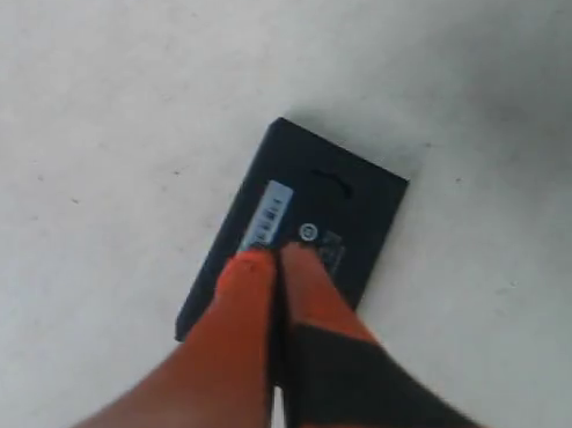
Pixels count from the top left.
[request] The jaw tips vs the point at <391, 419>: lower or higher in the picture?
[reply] higher
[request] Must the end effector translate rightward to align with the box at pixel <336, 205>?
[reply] yep
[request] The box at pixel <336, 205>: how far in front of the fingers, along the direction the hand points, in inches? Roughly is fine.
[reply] 3
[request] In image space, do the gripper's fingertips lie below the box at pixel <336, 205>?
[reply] yep
